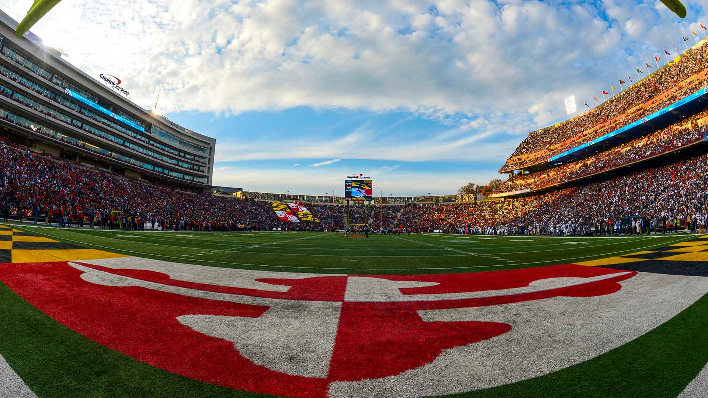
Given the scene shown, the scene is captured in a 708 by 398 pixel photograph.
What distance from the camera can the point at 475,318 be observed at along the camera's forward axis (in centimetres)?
358

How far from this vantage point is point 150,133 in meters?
55.2

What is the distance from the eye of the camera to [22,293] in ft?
13.1

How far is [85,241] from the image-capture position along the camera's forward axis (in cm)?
1106

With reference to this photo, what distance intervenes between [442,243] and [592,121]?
155 ft

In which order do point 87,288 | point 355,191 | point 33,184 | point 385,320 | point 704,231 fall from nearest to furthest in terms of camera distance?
1. point 385,320
2. point 87,288
3. point 704,231
4. point 33,184
5. point 355,191

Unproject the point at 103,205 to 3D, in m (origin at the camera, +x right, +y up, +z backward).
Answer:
(-27.72, -0.72, -31.84)

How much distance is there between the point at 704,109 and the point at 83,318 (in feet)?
171

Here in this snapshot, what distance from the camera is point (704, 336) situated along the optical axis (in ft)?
9.34

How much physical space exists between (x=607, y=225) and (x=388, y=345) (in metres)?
33.0

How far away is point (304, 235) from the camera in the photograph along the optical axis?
3556cm

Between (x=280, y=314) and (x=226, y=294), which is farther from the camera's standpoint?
(x=226, y=294)

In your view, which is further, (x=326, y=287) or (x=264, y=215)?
(x=264, y=215)

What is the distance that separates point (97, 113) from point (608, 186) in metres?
73.7

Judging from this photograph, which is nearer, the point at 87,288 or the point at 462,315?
the point at 462,315

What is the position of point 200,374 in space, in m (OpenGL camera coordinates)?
(-1.16, -1.33, -2.18)

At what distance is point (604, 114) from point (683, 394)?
201ft

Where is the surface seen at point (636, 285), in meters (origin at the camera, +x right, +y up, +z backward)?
(4.95, -1.52, -5.04)

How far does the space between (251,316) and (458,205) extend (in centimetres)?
6930

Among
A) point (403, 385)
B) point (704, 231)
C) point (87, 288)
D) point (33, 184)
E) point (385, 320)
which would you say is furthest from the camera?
point (33, 184)

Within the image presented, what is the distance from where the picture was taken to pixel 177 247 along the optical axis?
12.3 m

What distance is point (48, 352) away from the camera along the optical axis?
2.43 m

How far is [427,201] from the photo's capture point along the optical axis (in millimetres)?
78688
